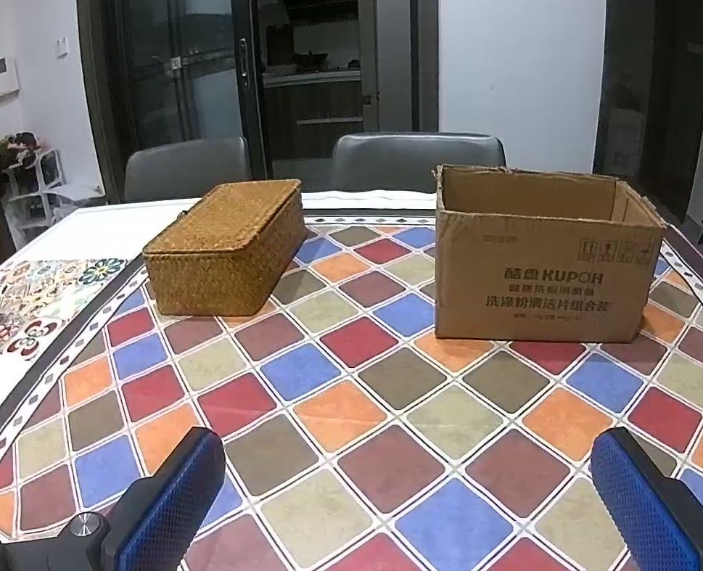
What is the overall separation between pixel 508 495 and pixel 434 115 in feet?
4.745

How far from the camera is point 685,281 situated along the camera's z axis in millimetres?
533

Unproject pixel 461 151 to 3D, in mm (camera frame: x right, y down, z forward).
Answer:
(225, -285, 891)

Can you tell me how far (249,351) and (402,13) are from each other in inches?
57.94

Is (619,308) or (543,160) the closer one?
(619,308)

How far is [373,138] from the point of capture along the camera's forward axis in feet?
3.033

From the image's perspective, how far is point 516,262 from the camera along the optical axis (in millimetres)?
411

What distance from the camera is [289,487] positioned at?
0.335m

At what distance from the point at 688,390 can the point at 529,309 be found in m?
0.201

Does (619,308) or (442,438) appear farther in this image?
(619,308)

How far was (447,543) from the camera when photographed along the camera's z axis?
0.277 meters

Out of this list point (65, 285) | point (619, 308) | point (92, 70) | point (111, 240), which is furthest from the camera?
point (92, 70)

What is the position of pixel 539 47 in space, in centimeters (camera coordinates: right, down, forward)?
(62.4, -84.1, 129.4)

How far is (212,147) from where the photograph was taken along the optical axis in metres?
1.061

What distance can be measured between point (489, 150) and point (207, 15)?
1417mm

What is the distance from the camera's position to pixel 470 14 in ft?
4.224

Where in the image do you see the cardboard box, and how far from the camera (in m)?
(548,265), 0.404 m

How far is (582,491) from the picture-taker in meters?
0.294
